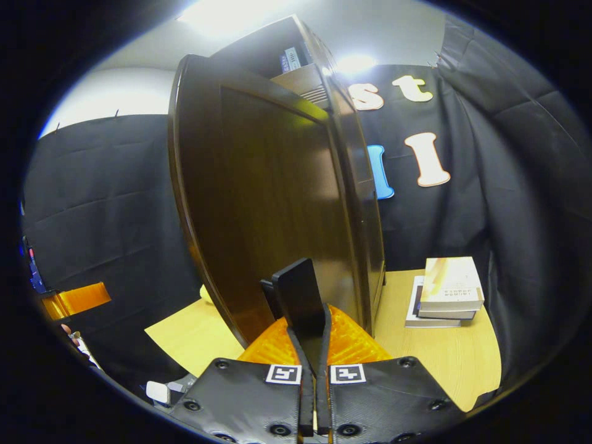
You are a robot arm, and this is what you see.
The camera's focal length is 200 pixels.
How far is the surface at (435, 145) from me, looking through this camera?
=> 73 centimetres.
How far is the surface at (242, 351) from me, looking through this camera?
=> 44 centimetres.
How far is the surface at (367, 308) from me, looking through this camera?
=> 34 centimetres.
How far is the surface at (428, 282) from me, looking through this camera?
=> 42 centimetres.
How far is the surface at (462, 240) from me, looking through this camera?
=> 70 centimetres.
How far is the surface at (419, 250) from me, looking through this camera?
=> 83 centimetres.
